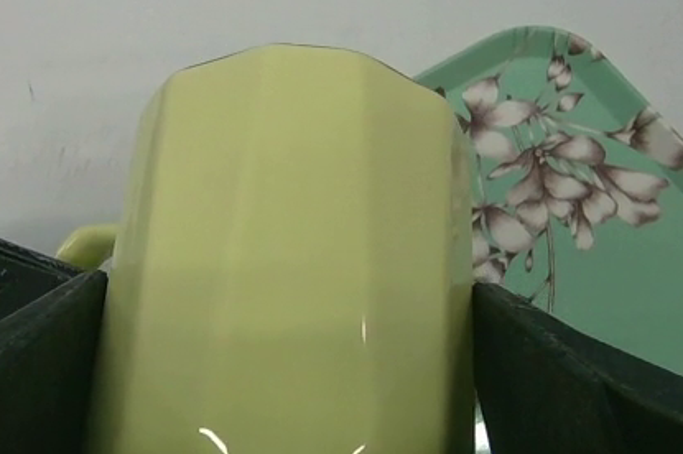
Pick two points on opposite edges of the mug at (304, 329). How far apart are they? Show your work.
True size ~ 7.1 cm
Edge pixels: (102, 332), (467, 327)
Apparent size = sqrt((467 - 102)**2 + (332 - 327)**2) = 365 px
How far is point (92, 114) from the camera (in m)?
0.43
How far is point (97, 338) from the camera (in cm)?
13.4
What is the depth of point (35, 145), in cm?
43.3
